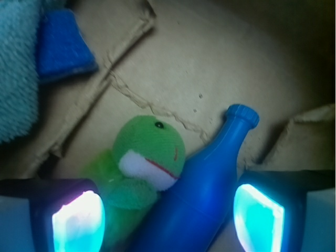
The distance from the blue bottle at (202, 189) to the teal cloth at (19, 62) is 0.092 metres.
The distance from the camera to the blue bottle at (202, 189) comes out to 0.078 metres.
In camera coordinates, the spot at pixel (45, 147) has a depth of 0.079 metres.
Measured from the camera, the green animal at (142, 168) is 0.073 metres away.
